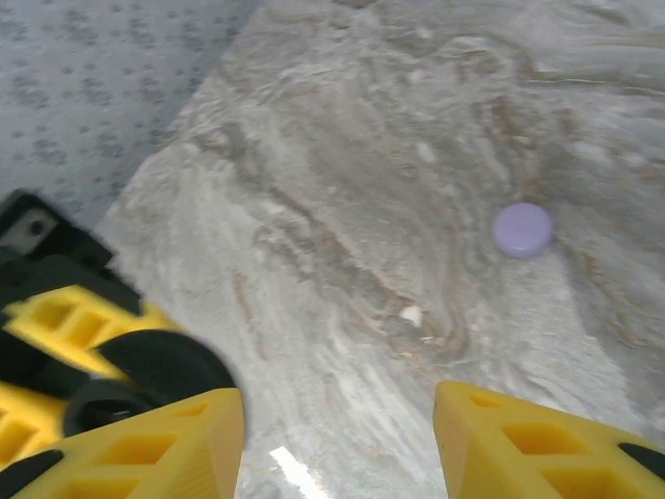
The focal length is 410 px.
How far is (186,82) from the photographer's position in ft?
2.36

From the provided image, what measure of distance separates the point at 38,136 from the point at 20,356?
23.20 inches

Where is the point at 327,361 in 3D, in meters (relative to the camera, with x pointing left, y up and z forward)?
(0.006, -0.110, 0.401)

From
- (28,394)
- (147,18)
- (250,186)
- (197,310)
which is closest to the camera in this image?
(28,394)

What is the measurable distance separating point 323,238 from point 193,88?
46.3 centimetres

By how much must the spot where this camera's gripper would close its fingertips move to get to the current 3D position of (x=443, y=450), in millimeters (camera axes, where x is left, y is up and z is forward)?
(-23, -9, -5)

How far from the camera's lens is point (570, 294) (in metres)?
0.33

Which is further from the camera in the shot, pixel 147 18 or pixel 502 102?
pixel 147 18

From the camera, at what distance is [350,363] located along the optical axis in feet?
1.28

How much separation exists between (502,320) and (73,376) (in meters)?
0.31

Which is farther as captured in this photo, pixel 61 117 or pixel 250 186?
pixel 61 117

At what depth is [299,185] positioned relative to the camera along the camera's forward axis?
50.2cm

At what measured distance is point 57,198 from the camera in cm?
64.9

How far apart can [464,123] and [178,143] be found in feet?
1.45

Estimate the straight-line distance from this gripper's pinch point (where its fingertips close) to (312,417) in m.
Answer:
0.32

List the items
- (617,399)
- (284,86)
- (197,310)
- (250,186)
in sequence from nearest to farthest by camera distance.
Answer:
(617,399)
(197,310)
(250,186)
(284,86)

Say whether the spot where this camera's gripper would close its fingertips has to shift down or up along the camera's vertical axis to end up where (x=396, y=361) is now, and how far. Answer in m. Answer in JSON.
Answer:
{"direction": "down", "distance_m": 0.067}

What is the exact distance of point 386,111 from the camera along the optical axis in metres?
0.49

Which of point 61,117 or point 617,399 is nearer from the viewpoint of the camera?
point 617,399

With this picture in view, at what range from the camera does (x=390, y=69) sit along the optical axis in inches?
20.04

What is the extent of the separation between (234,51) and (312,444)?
611 millimetres

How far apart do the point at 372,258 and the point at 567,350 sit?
192 millimetres

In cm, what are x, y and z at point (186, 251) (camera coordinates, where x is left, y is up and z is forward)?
(19.8, -0.1, 54.5)

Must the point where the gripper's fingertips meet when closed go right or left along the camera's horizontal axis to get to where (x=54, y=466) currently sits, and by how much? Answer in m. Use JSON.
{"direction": "left", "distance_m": 0.043}

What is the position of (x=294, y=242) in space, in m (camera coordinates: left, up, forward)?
(0.046, 0.008, 0.472)

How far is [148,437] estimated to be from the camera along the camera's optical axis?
71 mm

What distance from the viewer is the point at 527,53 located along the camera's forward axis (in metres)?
0.43
